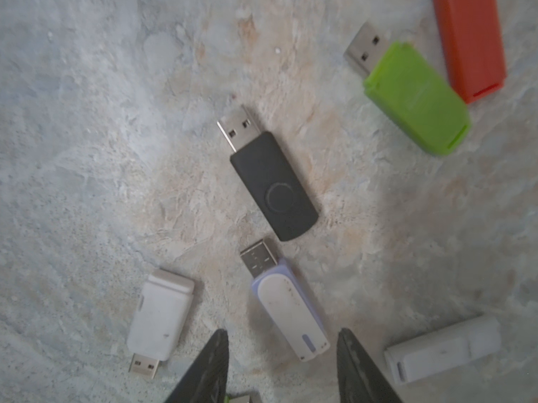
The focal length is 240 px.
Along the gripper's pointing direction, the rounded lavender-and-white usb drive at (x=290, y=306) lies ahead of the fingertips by 0.017 m.
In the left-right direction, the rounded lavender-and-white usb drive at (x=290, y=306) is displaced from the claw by 0.003 m right.
